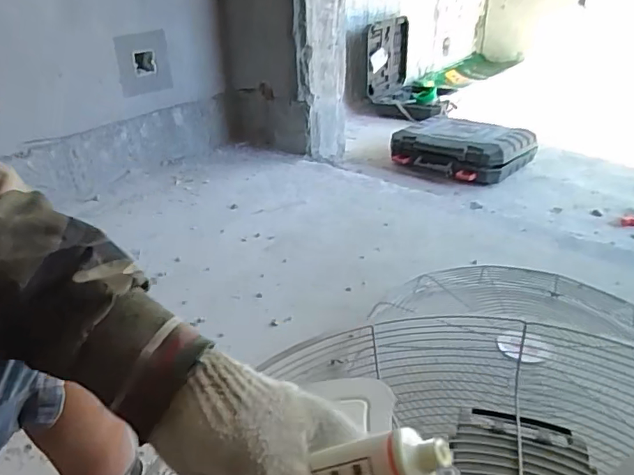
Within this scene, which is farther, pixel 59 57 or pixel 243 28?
pixel 243 28

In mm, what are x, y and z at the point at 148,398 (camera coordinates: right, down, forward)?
(-94, 90, 279)

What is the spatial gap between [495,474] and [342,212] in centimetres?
98.9

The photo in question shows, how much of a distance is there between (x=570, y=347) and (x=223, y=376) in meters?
0.85

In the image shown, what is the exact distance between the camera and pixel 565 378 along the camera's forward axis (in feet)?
3.08

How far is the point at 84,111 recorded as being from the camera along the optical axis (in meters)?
1.57

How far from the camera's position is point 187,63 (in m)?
1.72

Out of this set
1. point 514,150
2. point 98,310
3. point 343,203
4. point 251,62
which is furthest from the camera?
point 251,62

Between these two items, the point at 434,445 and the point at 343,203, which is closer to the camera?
the point at 434,445

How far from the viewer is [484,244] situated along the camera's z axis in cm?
122.9

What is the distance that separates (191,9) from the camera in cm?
170.0

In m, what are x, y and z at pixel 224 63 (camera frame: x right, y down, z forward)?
(-0.326, -0.614, 1.784)

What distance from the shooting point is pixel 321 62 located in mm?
1666

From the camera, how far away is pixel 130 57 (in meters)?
1.61

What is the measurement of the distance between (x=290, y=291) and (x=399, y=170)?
29.99 inches

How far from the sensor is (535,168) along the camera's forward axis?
1.69 m

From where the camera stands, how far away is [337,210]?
4.648 feet

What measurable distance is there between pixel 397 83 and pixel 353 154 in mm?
665

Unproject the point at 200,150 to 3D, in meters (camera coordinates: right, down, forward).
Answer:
(-0.439, -0.327, 1.906)

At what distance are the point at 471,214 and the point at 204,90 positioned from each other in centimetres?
102.6

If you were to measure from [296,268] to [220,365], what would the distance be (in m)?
0.91

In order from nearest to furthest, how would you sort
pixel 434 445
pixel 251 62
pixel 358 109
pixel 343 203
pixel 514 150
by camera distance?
pixel 434 445 < pixel 343 203 < pixel 514 150 < pixel 251 62 < pixel 358 109

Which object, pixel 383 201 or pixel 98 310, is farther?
pixel 383 201
